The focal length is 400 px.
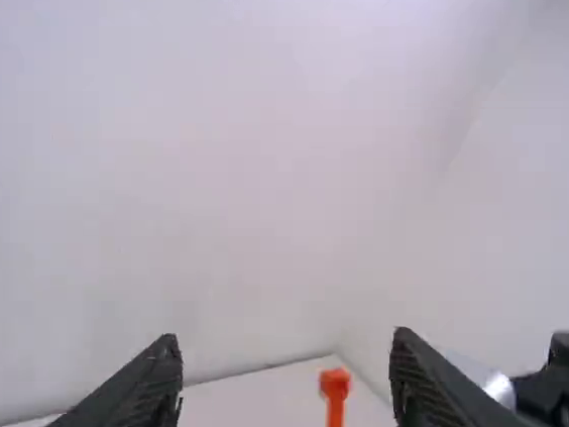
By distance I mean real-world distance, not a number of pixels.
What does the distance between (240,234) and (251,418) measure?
32.8 cm

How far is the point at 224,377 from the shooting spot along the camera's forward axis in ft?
2.419

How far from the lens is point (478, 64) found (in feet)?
2.703

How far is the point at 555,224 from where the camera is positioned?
777 millimetres

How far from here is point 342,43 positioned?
551 mm

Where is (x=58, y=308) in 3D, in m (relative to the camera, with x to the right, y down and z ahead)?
(-0.264, 0.110, 0.456)

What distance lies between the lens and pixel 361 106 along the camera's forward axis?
25.28 inches

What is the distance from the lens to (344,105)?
24.12 inches

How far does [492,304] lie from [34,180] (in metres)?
0.844

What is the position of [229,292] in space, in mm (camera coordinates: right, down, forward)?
(-90, 128, 642)

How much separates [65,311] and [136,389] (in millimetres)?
469

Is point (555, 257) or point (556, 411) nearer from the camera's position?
point (556, 411)

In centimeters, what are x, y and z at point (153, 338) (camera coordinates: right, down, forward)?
(-19.2, 18.3, 57.9)

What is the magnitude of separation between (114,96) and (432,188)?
770 millimetres

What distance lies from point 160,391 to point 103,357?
0.531 meters

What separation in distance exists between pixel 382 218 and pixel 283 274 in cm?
27.6

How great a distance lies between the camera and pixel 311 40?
1.679ft

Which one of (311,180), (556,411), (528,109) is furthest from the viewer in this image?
(528,109)

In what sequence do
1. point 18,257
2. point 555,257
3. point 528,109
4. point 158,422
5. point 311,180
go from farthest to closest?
point 528,109 > point 555,257 > point 311,180 > point 18,257 > point 158,422

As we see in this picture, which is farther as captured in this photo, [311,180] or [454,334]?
[454,334]

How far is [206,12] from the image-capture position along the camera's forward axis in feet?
1.338

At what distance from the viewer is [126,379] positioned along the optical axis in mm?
69
